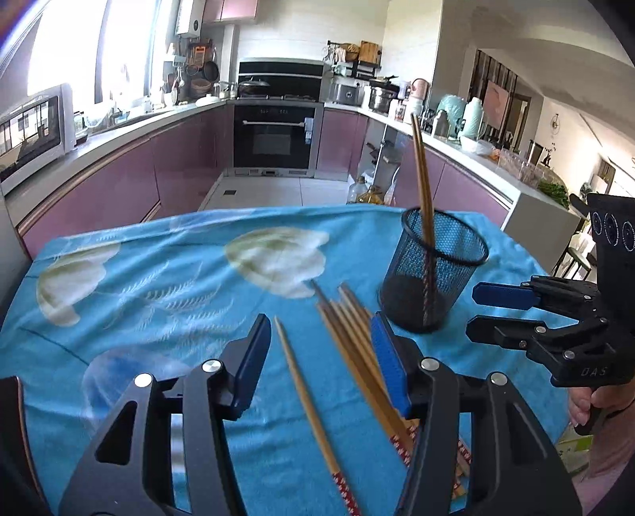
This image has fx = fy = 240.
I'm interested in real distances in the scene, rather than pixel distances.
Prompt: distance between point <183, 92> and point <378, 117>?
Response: ~1.88 meters

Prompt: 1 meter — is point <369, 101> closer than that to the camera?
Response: no

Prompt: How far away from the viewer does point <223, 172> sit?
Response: ~2.22 meters

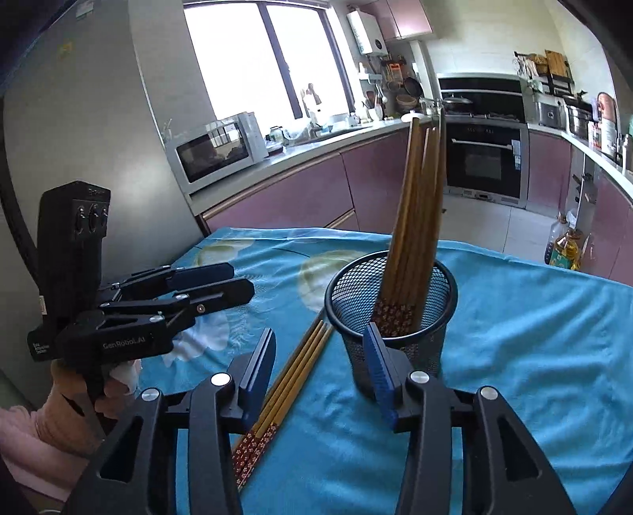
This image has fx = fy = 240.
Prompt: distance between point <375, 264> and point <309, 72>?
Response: ~2.19 meters

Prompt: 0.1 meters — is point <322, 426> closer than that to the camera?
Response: no

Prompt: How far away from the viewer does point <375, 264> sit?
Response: ~0.19 meters

